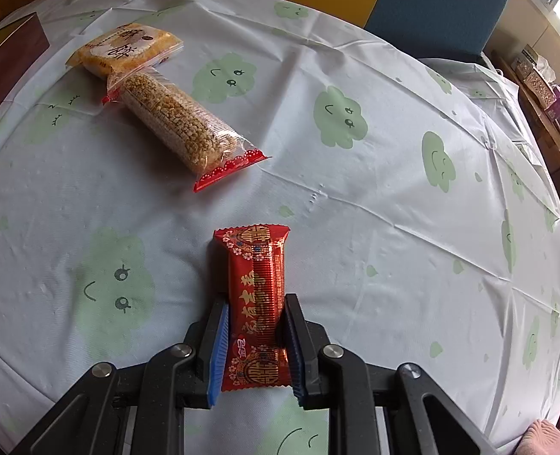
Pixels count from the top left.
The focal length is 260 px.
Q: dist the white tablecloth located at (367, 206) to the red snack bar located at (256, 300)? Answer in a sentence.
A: My estimate is 9.2 cm.
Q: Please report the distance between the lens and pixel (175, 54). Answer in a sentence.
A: Its depth is about 16.8 cm.
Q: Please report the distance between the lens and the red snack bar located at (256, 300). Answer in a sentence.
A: Its depth is about 11.0 cm.
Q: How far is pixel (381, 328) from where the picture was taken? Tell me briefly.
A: 13.2 cm or so.
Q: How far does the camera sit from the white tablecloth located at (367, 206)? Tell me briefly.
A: Around 15.8 cm.
